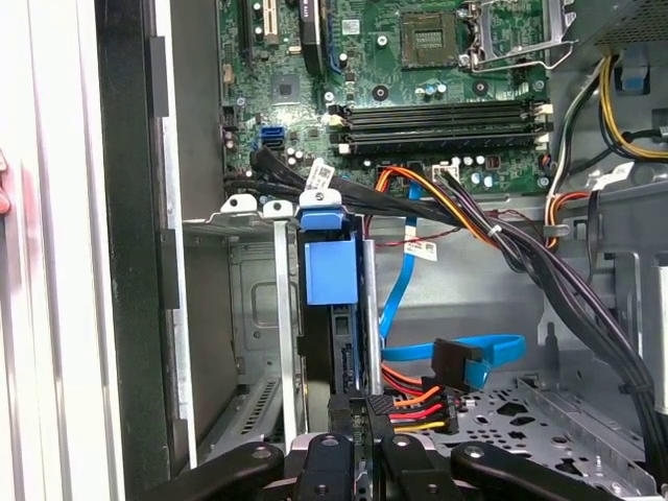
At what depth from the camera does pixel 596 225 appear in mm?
244

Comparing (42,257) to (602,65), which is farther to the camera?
(42,257)

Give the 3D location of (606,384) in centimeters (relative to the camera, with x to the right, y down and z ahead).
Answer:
(17.5, 8.2, 26.1)

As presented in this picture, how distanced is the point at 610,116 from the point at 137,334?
1.040ft

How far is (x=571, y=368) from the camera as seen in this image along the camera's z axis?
0.999 ft

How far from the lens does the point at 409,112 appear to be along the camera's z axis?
0.306 meters

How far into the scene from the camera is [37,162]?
1.115ft

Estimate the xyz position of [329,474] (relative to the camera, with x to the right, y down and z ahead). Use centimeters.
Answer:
(0.0, 5.0, 9.3)

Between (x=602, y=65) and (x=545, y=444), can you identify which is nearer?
(x=545, y=444)

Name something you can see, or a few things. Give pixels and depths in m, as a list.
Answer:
- disk [332,272]: 0.173 m

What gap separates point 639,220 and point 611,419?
0.413ft

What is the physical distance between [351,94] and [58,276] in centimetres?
27.9

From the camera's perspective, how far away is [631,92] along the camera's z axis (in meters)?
0.316

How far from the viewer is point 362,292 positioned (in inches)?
7.26

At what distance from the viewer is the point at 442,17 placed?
30.8cm

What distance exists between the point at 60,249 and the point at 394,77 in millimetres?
302

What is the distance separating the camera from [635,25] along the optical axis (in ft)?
0.836

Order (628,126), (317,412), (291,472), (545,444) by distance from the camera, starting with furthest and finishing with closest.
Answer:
(628,126) → (545,444) → (317,412) → (291,472)
